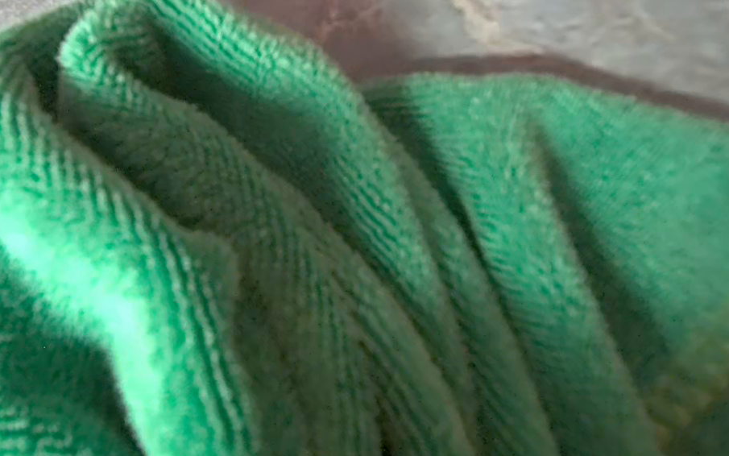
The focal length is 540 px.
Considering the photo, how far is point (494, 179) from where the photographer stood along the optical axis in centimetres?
8.8

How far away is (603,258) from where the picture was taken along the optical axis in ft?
0.291

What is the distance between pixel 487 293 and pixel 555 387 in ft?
0.046

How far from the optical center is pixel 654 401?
0.282 ft

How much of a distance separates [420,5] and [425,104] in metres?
0.024

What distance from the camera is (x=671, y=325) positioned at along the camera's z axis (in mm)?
86

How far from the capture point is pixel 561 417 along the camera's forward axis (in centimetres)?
8.2

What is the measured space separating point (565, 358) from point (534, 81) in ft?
0.132

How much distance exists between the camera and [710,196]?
85 mm

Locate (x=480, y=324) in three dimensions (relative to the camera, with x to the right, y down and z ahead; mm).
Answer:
(15, 12, 81)

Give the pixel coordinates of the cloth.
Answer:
(347, 304)

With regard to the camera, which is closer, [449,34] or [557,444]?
[557,444]

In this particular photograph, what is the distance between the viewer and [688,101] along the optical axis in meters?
0.093

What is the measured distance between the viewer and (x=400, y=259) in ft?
0.254

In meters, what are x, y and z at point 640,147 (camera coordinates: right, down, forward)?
(0.040, -0.012, 0.088)
